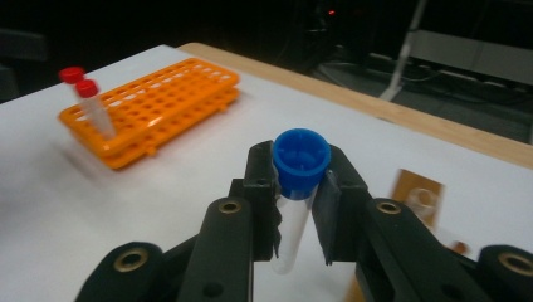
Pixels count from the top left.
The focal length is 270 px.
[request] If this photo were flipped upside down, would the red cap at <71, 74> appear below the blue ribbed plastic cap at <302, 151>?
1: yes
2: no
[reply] 1
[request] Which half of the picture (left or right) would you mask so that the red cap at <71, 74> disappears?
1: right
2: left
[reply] 2
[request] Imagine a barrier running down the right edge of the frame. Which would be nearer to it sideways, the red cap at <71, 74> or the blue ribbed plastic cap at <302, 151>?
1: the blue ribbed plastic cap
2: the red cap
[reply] 1
